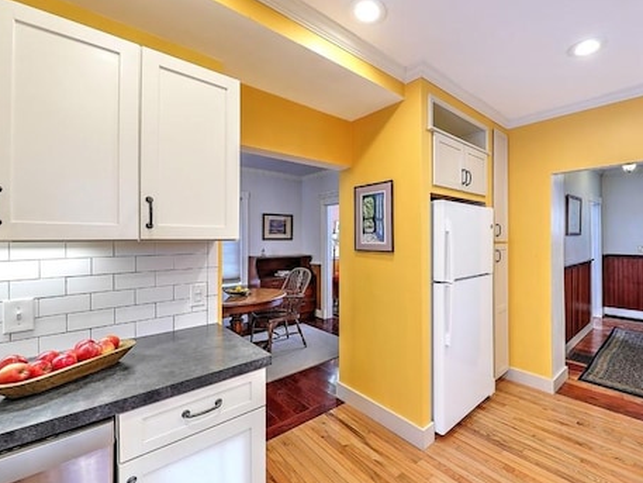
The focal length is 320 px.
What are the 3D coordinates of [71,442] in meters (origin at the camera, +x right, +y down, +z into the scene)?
(-0.65, 0.53, 1.00)

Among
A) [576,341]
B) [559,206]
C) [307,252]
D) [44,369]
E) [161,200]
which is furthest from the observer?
[307,252]

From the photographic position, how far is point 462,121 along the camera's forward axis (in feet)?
8.25

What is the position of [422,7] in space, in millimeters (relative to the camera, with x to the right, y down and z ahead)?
(504, -1135, 1484)

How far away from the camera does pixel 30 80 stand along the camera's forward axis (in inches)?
47.0

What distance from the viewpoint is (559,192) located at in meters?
2.57

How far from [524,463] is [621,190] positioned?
198 inches

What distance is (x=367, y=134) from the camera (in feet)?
8.08

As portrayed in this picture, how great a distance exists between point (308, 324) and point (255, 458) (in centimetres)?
387

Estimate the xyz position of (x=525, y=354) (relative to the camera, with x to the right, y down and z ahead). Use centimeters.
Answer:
(188, 102, 270)

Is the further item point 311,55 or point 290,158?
point 290,158

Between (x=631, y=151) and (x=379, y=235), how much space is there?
1983mm

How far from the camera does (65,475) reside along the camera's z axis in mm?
1001

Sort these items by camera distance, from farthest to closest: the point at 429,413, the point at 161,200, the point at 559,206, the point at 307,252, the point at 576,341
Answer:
the point at 307,252, the point at 576,341, the point at 559,206, the point at 429,413, the point at 161,200

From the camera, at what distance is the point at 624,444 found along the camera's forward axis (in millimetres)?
1846

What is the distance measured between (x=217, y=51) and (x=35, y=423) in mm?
1643

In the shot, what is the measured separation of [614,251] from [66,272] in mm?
6625

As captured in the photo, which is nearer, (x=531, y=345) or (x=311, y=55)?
(x=311, y=55)

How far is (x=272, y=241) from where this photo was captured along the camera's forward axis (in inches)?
225

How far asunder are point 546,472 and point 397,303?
1294 mm

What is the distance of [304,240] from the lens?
598 centimetres

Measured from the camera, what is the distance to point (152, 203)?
1398 millimetres

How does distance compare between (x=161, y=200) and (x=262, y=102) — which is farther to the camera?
(x=262, y=102)
